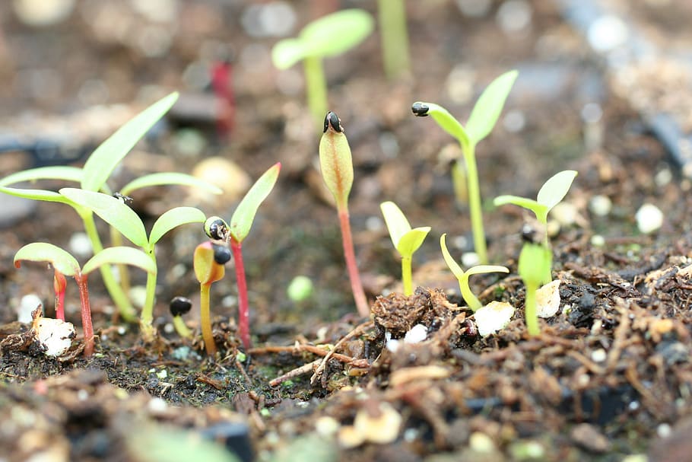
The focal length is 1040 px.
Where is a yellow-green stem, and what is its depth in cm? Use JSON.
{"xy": [475, 202], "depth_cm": 12.5}
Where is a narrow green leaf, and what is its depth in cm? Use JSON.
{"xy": [169, 182], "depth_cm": 11.8}
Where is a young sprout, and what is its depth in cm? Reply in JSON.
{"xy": [341, 192], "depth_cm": 12.0}
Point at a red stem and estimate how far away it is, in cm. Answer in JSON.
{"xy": [242, 294], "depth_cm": 11.9}
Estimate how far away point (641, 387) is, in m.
0.100
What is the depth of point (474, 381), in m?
0.100
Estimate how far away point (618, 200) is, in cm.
13.8
